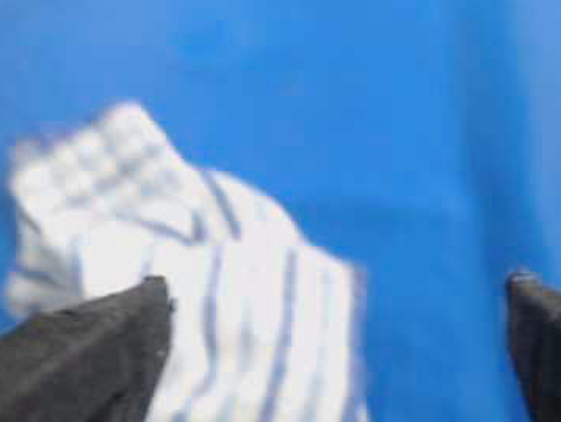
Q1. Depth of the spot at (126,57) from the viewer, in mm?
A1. About 525 mm

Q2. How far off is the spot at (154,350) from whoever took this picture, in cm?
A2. About 15.7 cm

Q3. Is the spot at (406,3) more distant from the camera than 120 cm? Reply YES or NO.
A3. NO

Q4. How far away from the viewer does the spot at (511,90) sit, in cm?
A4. About 50.8 cm

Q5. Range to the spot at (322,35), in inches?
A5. About 21.2 in

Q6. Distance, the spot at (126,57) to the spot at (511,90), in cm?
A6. About 19.9 cm

